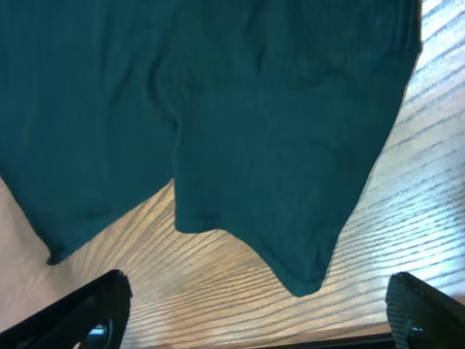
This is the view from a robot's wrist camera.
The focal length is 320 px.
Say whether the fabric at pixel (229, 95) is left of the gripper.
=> Yes
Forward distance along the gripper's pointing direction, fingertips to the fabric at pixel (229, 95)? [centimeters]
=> 16.5
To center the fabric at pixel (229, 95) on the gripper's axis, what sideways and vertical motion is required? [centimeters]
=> 2.2 to the left, 2.7 up
